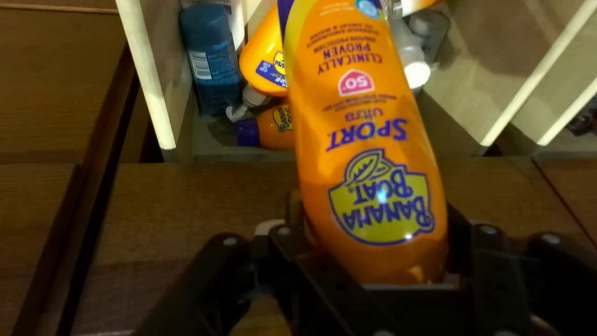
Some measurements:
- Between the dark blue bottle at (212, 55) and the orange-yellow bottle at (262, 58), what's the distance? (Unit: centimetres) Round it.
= 5
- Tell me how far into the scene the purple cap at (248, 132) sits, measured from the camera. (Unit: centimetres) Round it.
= 39
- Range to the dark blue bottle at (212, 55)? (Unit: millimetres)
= 340
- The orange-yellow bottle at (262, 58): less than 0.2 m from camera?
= no
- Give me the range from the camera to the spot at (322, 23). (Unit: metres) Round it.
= 0.16
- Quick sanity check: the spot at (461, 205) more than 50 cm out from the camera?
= no
